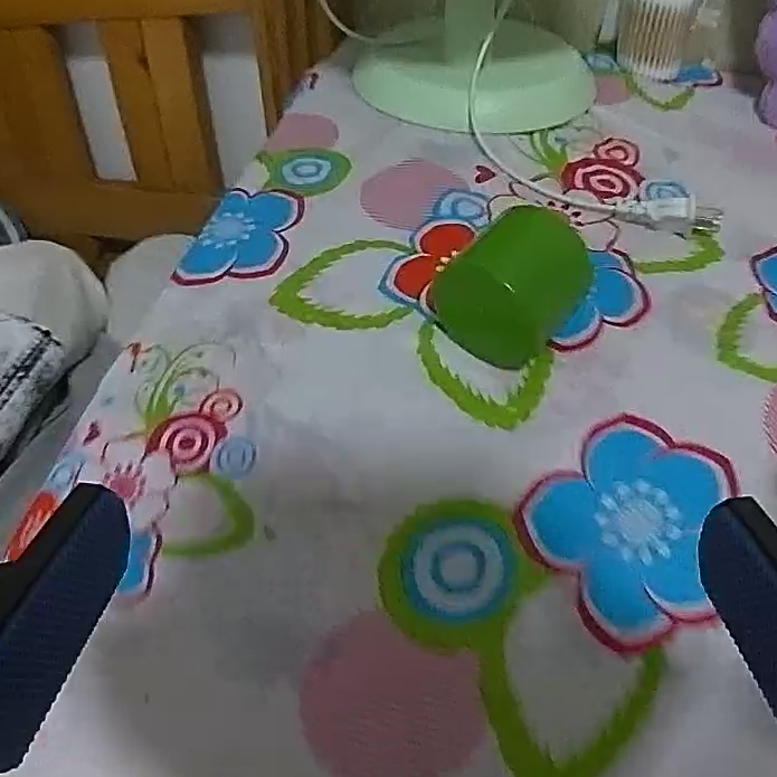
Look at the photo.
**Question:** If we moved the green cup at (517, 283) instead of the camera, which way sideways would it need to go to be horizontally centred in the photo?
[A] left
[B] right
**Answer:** A

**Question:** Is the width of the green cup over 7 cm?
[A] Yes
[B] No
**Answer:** B

